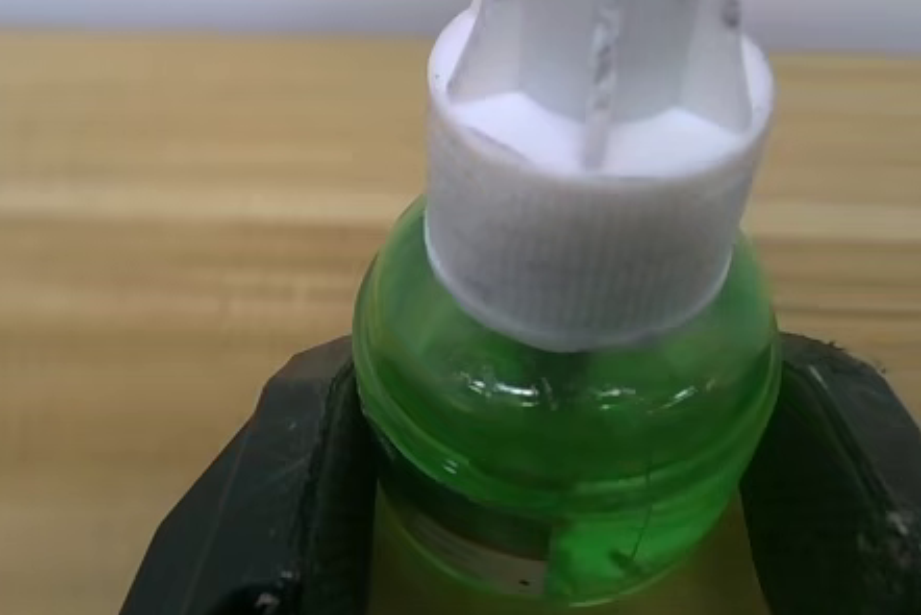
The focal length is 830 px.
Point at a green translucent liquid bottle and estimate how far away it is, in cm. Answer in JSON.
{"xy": [553, 476], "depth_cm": 6.7}
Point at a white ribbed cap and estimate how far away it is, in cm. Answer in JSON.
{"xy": [576, 142], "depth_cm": 5.4}
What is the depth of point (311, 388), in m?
0.074
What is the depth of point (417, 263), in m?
0.068
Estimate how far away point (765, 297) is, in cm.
7.5
